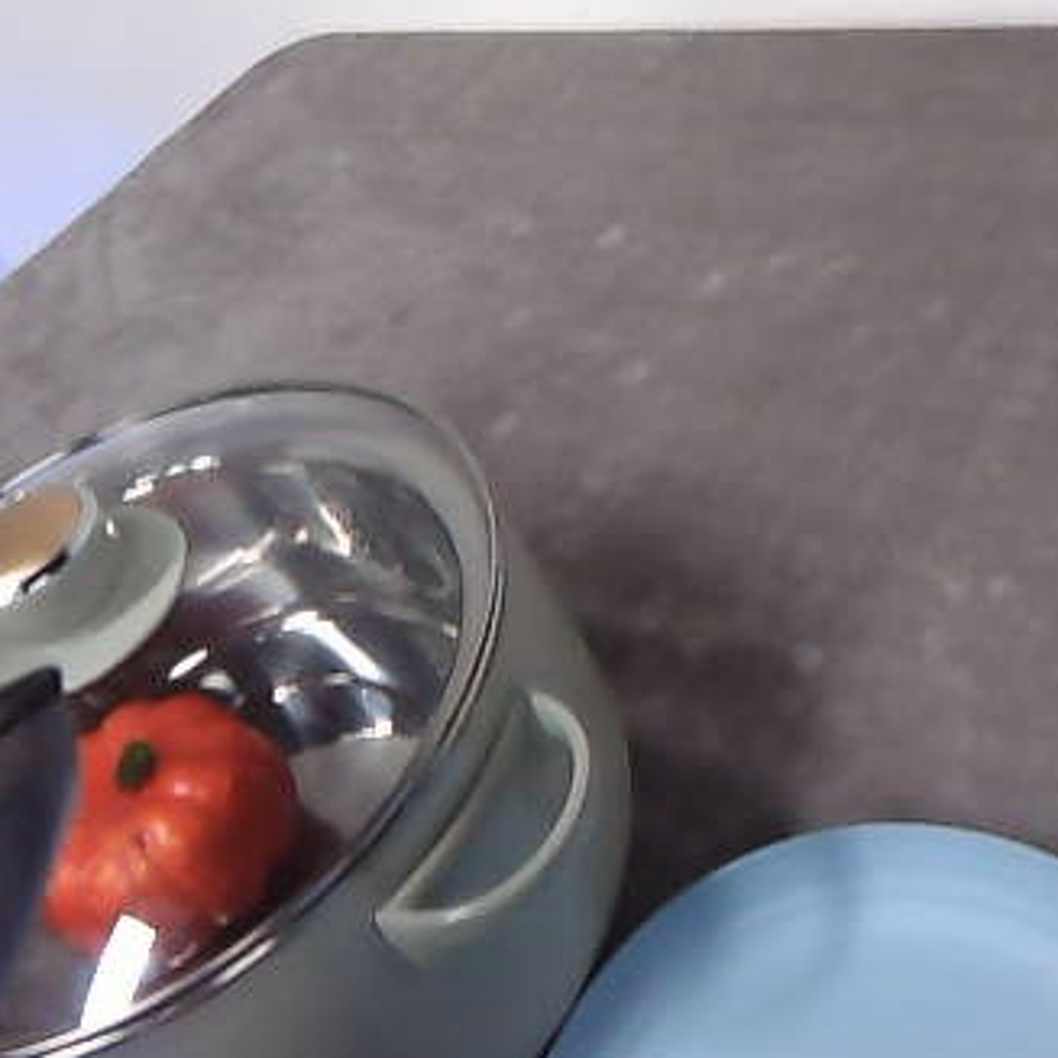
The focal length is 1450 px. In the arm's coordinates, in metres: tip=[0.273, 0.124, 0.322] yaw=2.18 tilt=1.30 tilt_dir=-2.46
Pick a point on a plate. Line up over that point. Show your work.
Plate: pixel (888, 1017)
Where the gripper would land: below the image
Gap right in the image ≈ 0.010 m
Gap up in the image ≈ 0.133 m
Image right, in the arm's axes = (cos(yaw), sin(yaw)) = (cos(2.18), sin(2.18)) = (-0.572, 0.820)
Image up, in the arm's axes = (-sin(yaw), cos(yaw)) = (-0.820, -0.572)
Move = gap right × image right + gap up × image up = 0.010 × (-0.572, 0.820) + 0.133 × (-0.820, -0.572) = (-0.115, -0.068) m
New position = tip + move = (0.273, 0.124) + (-0.115, -0.068) = (0.158, 0.056) m
Length of the move = √((-0.115)² + (-0.068)²) = 0.134 m
Lined up before moving (within 0.02 m)? 0.134 ≥ 0.02, so no
